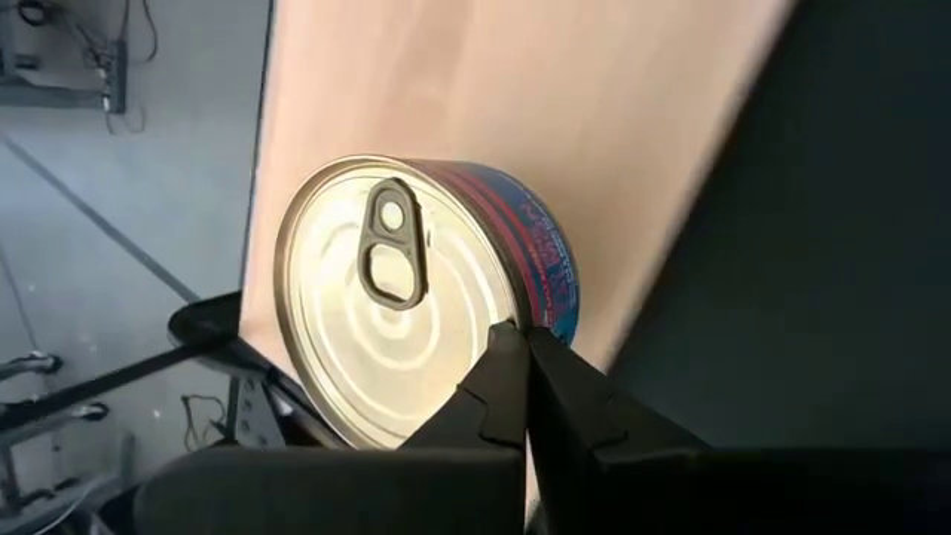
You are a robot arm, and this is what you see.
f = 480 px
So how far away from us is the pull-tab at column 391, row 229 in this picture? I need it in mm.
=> 120 millimetres.
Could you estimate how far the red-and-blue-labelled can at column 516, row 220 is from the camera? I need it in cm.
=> 12.0 centimetres.
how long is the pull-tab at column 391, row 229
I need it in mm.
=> 32 millimetres.
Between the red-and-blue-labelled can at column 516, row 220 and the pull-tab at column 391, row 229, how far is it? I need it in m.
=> 0.031 metres.
